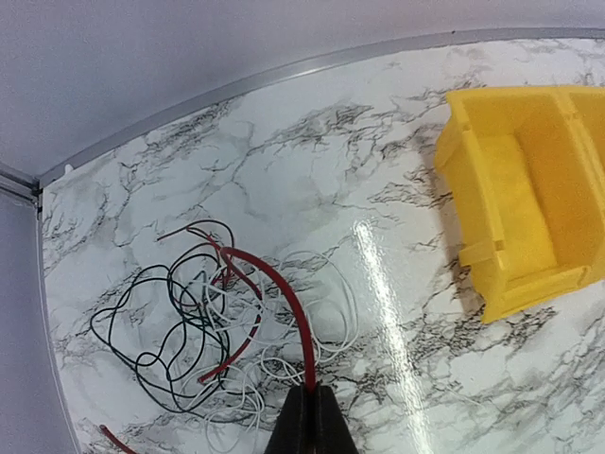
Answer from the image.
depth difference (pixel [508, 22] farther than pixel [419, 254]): 4.8 cm
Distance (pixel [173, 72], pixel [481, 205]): 32.8 cm
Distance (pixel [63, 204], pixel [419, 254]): 41.7 cm
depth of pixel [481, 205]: 20.6 cm
